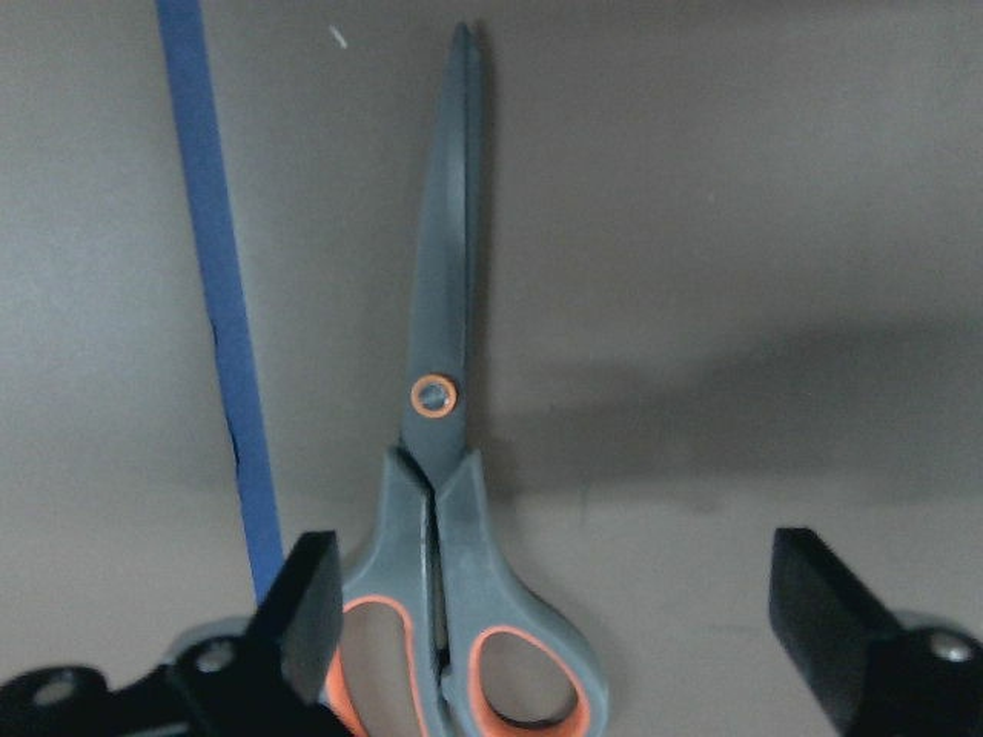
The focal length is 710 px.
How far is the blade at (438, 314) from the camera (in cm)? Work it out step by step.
Actual size ≈ 10.2 cm
Opposite edges: (430, 482), (454, 33)
Apparent size = sqrt((454 - 430)^2 + (482 - 33)^2) = 450 px
Distance = focal length * actual size / apparent size = 710 * 10.2 / 450 = 16.1 cm
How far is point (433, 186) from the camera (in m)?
0.157
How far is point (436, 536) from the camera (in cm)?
18.1
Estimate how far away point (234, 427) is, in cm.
18.1
